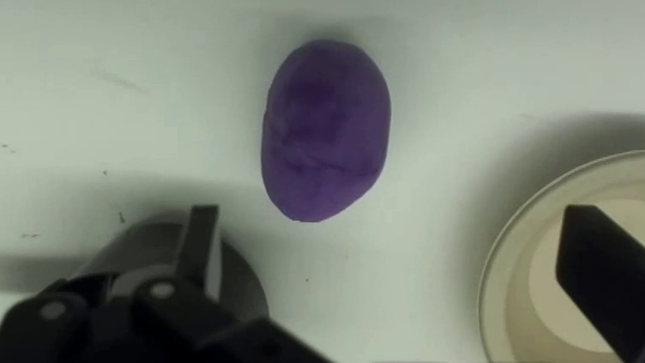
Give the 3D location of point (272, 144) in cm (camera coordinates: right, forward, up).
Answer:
(-2.3, 28.6, 1.7)

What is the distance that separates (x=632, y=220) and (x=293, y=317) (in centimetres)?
19.1

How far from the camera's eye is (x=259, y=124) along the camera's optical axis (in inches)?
13.36

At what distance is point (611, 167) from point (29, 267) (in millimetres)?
321

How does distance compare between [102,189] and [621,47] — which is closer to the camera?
[621,47]

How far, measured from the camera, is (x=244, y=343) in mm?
94

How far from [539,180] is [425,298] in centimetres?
9.0

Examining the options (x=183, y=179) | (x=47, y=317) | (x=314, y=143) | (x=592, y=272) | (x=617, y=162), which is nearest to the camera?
(x=47, y=317)

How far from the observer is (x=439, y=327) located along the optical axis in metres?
0.373

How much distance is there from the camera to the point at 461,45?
1.073 feet

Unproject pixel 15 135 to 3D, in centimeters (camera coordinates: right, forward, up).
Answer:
(-17.4, 34.2, 2.6)

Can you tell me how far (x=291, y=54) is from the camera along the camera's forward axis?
1.003 feet

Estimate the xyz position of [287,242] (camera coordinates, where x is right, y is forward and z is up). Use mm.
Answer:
(-20, 359, -34)

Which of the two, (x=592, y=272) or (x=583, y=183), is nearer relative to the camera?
(x=592, y=272)

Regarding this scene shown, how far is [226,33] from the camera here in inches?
12.81

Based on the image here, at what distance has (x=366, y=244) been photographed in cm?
35.9

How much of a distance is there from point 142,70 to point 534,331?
0.837 ft

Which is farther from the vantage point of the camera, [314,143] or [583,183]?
[583,183]

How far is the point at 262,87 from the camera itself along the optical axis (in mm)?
334

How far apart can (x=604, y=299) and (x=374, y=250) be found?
21.7 cm

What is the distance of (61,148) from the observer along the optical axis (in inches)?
13.54

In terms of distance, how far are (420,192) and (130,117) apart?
164mm

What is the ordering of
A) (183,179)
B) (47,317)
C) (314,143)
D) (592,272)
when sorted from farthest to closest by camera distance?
(183,179) → (314,143) → (592,272) → (47,317)
